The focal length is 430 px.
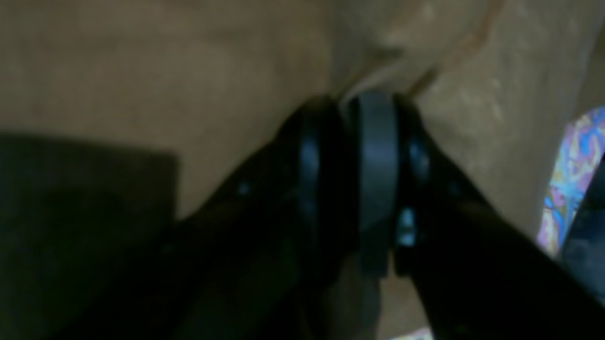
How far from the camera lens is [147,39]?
9.8 cm

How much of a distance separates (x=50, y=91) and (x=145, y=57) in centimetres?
1.9

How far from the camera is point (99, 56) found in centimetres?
9.4

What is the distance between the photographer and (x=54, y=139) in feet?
0.301

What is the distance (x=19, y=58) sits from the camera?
8.8 centimetres

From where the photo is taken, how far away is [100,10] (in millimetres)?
93

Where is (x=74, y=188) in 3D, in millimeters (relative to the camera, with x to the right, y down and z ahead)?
(-45, 4, 94)

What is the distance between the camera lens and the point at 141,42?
0.319ft

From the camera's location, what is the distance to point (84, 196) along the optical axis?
0.310 ft

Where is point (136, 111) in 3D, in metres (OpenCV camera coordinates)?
(-0.035, -0.013, 0.098)

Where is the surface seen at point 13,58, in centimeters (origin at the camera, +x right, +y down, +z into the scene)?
(-5.4, -2.1, 8.8)

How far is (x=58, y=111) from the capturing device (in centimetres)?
9.2

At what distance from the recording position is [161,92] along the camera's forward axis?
0.100 metres
